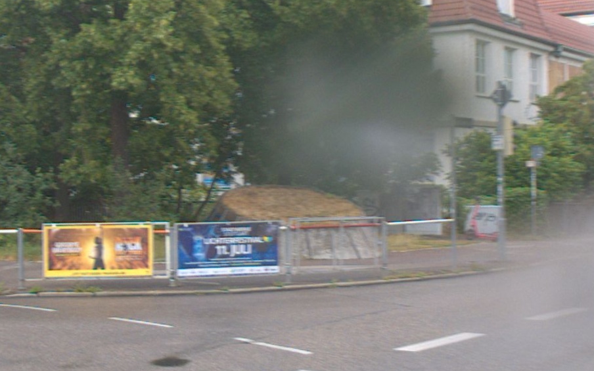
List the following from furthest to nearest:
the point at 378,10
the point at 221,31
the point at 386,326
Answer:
1. the point at 378,10
2. the point at 221,31
3. the point at 386,326

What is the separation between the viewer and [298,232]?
920 inches

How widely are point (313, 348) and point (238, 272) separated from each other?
8423 millimetres

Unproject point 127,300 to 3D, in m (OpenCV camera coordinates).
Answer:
(-2.54, 1.64, 15.80)

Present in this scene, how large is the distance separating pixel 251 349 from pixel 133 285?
7799 mm

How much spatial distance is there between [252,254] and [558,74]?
44.6 meters

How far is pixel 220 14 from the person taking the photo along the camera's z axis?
26.9 metres

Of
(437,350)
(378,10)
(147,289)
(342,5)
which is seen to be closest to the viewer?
(437,350)

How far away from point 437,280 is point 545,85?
40.7 m

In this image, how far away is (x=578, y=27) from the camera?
66467 mm

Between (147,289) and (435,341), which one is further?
(147,289)

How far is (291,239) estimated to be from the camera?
23.3 metres

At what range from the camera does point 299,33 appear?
30.8m

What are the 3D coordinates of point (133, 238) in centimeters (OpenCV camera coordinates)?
(-281, 85, 1812)

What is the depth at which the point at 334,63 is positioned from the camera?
98.4ft

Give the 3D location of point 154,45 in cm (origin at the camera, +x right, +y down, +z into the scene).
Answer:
(-296, -278, 2201)

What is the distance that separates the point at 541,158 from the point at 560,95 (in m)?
16.1

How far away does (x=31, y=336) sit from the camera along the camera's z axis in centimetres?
1142

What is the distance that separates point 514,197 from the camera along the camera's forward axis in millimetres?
34106

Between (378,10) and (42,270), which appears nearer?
(42,270)

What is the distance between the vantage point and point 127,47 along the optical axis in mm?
23313

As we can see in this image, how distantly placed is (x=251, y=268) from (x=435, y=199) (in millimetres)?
16274

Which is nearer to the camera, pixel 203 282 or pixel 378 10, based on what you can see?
pixel 203 282
